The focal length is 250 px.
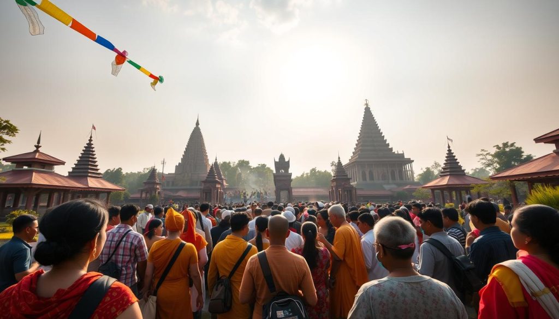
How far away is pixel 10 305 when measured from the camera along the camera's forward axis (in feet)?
4.57

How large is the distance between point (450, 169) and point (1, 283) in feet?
122

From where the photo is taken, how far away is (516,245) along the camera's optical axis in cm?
205

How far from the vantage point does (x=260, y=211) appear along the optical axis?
6.91 meters

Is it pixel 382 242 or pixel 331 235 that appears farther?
pixel 331 235

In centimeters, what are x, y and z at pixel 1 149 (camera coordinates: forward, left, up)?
(1496, 1663, 59)

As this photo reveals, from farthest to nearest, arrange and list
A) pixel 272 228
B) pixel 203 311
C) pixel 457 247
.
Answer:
1. pixel 203 311
2. pixel 457 247
3. pixel 272 228

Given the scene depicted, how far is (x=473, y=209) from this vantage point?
343 centimetres

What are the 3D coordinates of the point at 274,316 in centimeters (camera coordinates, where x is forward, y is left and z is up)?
(242, 5, -152)

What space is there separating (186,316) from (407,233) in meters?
3.22

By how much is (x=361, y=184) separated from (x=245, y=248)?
49.2 meters

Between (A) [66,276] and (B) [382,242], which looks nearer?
(A) [66,276]

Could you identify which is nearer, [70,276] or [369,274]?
[70,276]

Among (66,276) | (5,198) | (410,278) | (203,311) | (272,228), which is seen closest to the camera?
(66,276)

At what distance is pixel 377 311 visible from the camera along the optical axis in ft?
5.87

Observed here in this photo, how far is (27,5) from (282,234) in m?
8.70

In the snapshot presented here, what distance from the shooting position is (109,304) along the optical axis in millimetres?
1427

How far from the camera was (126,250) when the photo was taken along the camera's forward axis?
364cm

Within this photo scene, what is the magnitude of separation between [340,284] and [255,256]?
1.97 meters

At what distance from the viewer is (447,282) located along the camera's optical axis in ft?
10.7

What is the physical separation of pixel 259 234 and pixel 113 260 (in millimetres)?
2215

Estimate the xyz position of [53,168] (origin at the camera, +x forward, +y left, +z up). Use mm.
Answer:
(24938, 22598, -872)

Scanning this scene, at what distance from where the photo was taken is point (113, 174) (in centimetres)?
6406
